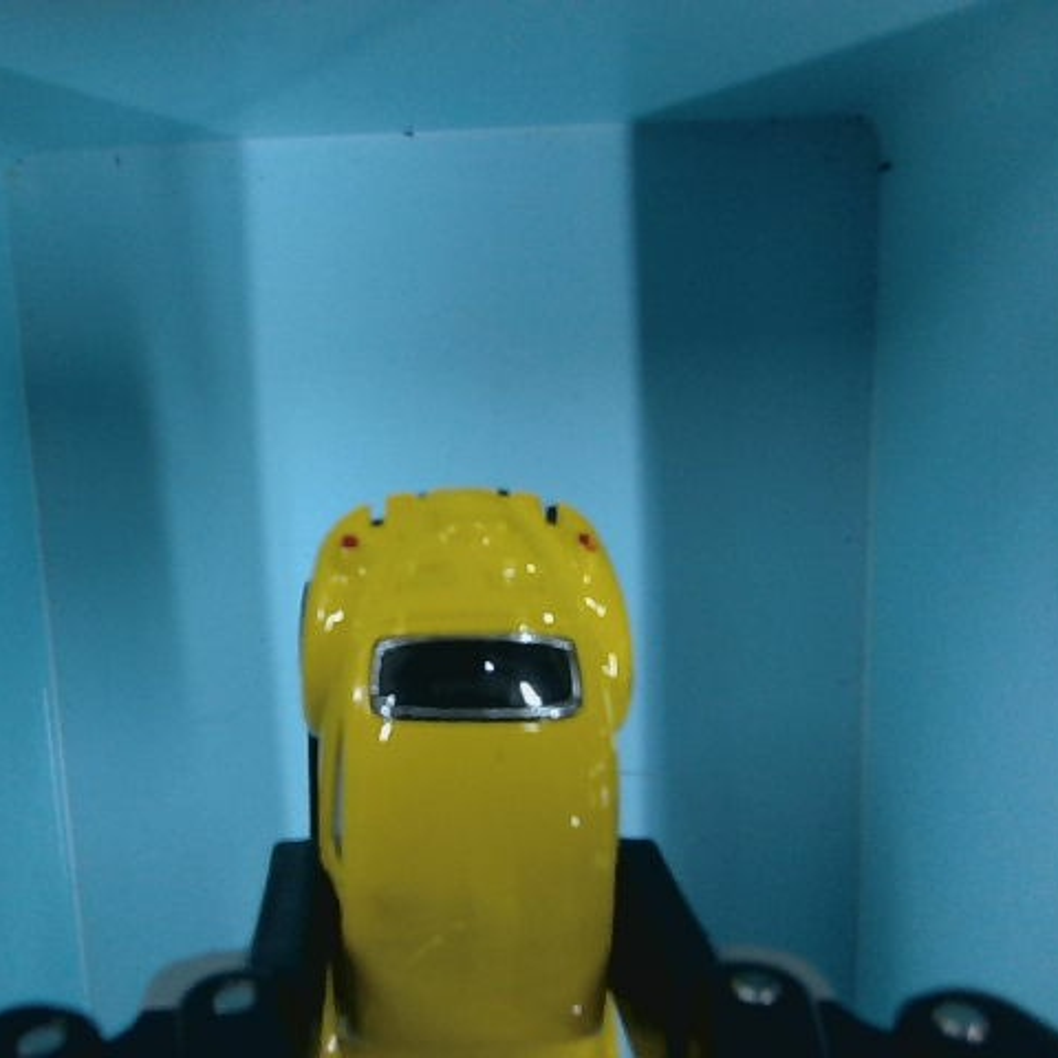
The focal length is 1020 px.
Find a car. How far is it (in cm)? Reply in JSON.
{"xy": [463, 618], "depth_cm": 13.2}
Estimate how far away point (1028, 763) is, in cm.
21.1
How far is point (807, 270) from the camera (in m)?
0.239
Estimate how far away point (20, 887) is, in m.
0.242
